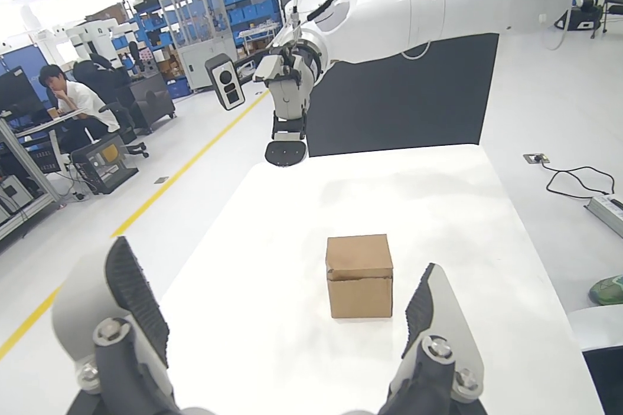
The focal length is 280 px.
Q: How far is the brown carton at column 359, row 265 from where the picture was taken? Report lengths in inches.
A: 13.4
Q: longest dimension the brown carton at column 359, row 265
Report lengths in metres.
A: 0.112
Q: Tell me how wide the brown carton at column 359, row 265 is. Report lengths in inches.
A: 3.0
